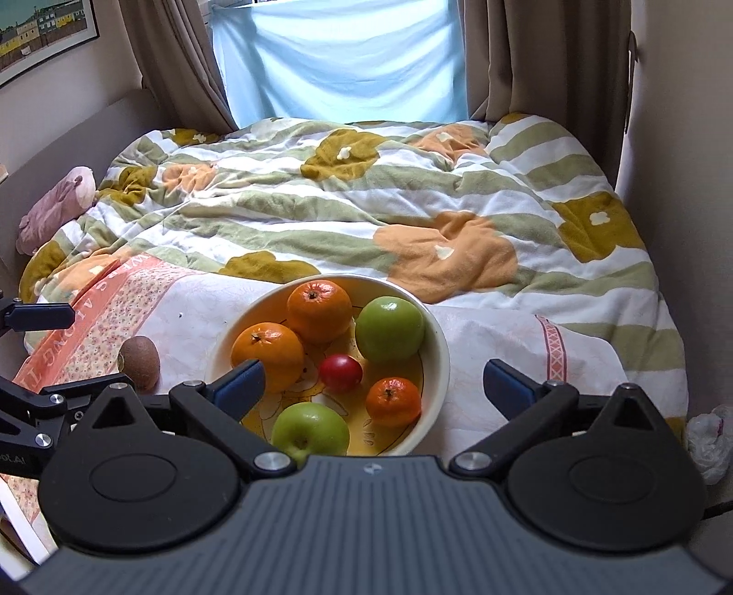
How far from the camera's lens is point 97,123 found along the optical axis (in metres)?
1.019

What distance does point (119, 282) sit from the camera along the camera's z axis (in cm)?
43.0

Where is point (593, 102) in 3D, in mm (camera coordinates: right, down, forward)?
(775, -627, 876)

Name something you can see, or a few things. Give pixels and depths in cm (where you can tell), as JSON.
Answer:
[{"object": "small mandarin", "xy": [393, 402], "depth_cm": 22.5}, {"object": "floral striped duvet", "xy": [367, 197], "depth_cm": 78.9}, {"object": "small red fruit", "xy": [340, 372], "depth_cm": 25.5}, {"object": "blue sheet", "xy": [344, 60], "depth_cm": 123.1}, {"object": "brown kiwi", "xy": [140, 362], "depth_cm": 27.6}, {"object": "pink soft toy", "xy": [57, 206]}]

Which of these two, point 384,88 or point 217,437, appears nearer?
point 217,437

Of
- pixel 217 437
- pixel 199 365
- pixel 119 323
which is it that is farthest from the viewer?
pixel 119 323

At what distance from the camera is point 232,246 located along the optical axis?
78.1 centimetres

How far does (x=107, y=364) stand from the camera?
31.7 cm

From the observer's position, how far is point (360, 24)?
110.3 cm

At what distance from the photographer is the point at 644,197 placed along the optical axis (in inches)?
32.09

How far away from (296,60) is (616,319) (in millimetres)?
1523

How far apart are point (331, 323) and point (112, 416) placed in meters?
0.221

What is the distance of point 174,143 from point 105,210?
509 millimetres

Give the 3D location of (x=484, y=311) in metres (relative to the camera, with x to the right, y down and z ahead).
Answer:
(0.113, 0.028, 0.325)

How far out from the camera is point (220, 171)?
3.370ft

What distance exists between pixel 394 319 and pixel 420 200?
0.536 m

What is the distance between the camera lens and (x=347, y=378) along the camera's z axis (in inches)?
9.98

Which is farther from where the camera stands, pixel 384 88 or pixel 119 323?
pixel 384 88
